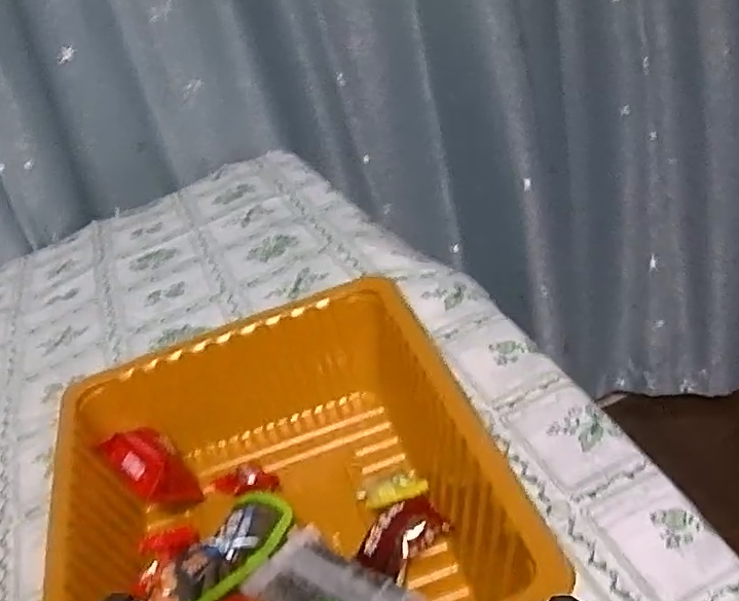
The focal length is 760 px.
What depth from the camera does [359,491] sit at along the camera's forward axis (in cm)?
39.9

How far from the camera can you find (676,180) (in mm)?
1247

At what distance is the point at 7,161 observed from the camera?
844mm

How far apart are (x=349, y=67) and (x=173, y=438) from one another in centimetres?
68.0

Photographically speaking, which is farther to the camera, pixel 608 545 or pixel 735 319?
pixel 735 319

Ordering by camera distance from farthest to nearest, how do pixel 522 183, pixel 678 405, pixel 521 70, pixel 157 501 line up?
pixel 678 405 → pixel 522 183 → pixel 521 70 → pixel 157 501

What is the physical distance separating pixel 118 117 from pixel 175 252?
0.921 feet

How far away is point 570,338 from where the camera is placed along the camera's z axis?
131.2 centimetres

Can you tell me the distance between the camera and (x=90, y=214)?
0.94 meters

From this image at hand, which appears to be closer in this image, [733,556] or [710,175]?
[733,556]

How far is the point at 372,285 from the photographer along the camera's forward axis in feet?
1.53

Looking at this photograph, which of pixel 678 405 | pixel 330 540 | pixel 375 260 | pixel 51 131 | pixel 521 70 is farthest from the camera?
pixel 678 405

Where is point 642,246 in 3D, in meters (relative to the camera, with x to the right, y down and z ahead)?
(0.489, -0.108, 1.328)

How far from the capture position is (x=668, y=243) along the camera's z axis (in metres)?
1.31

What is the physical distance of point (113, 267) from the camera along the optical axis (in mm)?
747

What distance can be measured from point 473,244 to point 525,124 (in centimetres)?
21.9

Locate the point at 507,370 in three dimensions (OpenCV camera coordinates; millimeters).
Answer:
(84, 42, 467)

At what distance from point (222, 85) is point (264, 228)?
0.27m

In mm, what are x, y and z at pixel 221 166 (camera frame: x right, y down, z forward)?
(-181, -169, 938)

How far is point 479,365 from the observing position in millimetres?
476

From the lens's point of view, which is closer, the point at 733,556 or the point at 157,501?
the point at 733,556

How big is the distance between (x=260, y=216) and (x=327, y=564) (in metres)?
0.47

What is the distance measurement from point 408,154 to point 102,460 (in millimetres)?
756
